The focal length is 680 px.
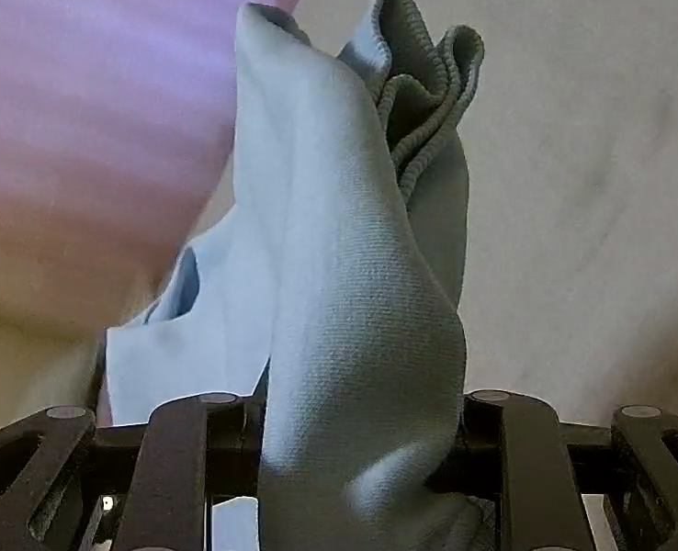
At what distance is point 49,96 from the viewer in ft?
5.604

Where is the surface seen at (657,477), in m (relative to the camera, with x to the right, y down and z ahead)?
(0.038, 0.025, 0.073)

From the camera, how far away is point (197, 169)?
1946 millimetres

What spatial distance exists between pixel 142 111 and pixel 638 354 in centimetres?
166.7

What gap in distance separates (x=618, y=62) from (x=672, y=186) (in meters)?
0.117

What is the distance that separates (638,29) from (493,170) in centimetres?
17.8

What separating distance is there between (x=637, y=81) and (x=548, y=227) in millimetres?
125

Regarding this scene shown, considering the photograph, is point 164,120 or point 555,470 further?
point 164,120

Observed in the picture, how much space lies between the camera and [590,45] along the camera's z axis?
1.574 feet

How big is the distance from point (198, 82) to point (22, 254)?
77.1 centimetres

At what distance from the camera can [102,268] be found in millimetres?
2047

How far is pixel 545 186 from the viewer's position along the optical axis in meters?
0.500

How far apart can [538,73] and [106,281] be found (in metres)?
1.796

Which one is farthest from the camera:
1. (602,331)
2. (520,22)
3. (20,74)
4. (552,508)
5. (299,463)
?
(20,74)

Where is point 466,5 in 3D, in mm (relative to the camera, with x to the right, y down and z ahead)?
(132, -278, 664)

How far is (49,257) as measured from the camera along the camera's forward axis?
6.494ft

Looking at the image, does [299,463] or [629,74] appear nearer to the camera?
[299,463]

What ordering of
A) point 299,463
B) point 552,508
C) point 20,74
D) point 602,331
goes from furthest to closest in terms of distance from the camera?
point 20,74 → point 602,331 → point 299,463 → point 552,508

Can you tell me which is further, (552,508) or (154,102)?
(154,102)

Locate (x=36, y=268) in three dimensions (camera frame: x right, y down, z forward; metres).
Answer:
(-0.943, -0.007, 1.994)

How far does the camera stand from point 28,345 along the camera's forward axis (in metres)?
1.975

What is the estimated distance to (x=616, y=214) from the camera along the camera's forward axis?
427 millimetres

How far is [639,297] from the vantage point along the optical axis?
0.393 meters
